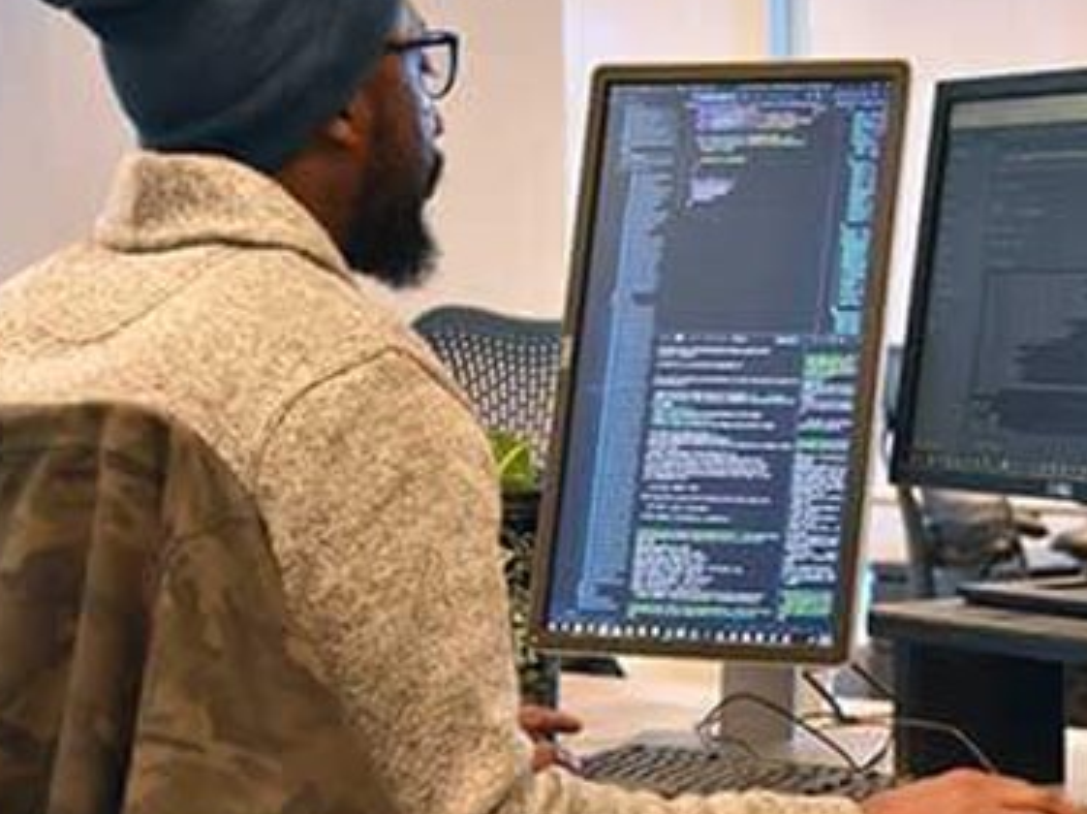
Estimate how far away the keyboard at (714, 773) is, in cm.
190.7
